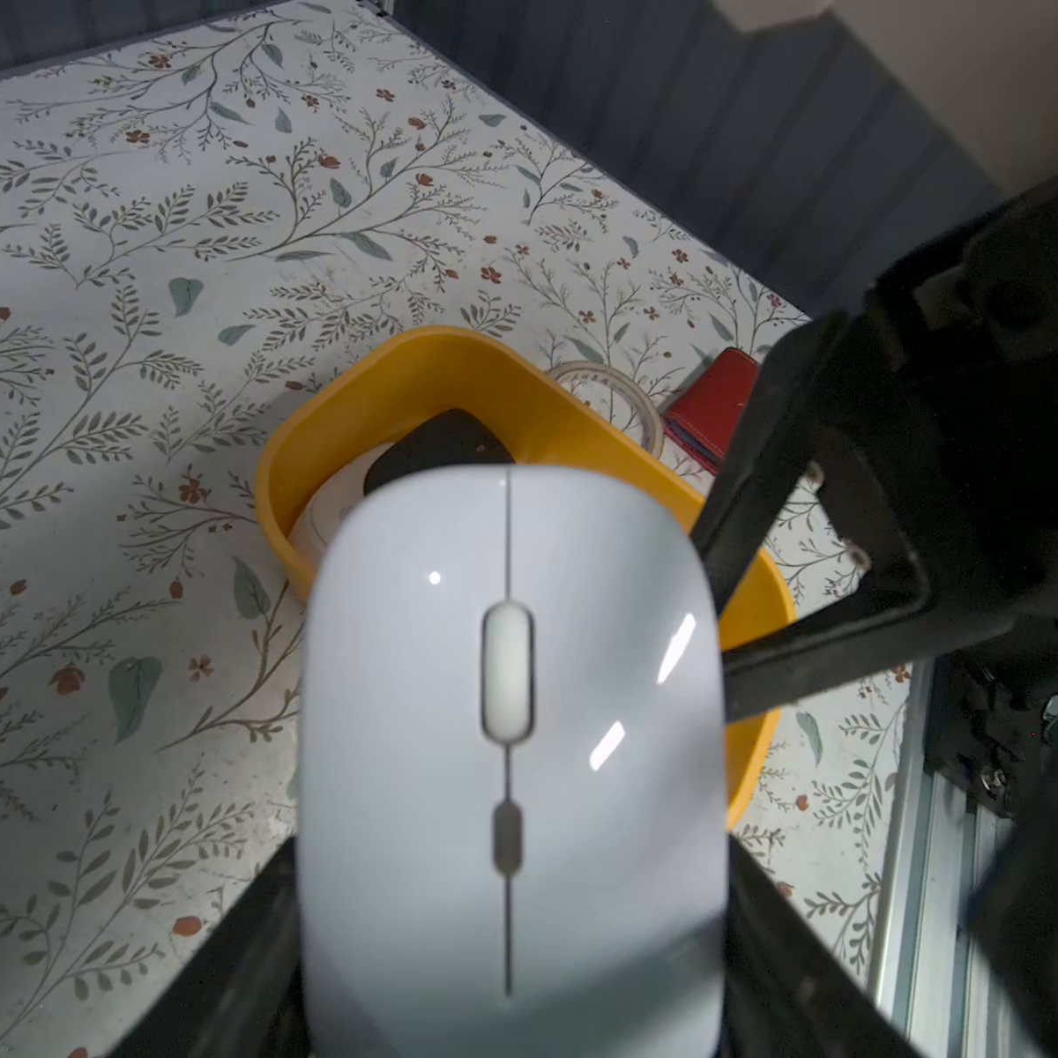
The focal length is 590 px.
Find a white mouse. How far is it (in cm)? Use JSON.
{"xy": [512, 813], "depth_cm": 7.1}
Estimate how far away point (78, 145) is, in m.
0.39
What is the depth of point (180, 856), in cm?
22.9
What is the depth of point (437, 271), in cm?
43.4
